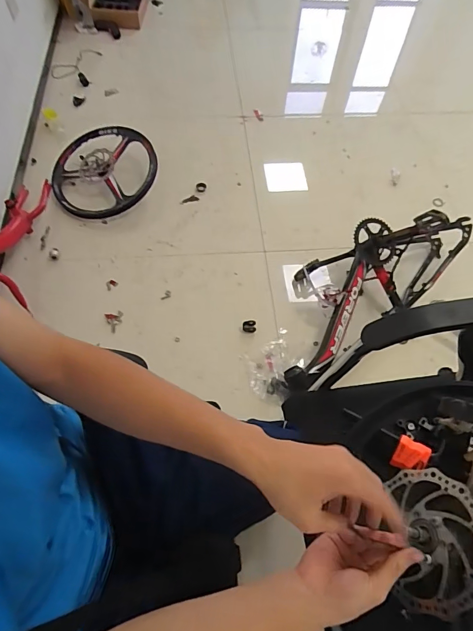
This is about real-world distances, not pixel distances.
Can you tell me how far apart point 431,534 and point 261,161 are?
5.911 ft

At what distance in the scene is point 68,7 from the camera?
7.130 feet

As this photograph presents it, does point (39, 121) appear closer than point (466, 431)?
No

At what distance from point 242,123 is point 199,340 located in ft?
3.858

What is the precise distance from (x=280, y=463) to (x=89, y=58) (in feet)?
7.644

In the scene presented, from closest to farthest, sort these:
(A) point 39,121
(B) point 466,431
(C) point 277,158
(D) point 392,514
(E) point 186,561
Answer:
1. (D) point 392,514
2. (E) point 186,561
3. (B) point 466,431
4. (A) point 39,121
5. (C) point 277,158

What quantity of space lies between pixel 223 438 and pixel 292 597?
0.172 meters

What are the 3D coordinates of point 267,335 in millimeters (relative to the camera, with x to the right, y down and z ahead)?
(101, 66, 1278)

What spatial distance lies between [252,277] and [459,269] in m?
0.869

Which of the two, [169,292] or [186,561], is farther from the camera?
[169,292]

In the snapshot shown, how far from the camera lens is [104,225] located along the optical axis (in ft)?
4.870

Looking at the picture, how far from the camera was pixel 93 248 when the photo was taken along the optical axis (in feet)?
4.704

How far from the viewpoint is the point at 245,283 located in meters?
1.366

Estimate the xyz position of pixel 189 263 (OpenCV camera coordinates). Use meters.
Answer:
(-0.167, -0.186, 1.417)

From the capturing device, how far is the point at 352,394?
0.752 m

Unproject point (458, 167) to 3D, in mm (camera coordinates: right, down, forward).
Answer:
(991, -657, 1761)

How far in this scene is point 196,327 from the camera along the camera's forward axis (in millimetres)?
1293

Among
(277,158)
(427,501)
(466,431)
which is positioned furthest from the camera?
(277,158)

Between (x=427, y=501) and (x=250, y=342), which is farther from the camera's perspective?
(x=250, y=342)

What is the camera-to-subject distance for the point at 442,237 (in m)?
1.503

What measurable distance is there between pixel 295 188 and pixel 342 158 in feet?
0.803

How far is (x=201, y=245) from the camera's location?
57.63 inches

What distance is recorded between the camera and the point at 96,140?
62.16 inches
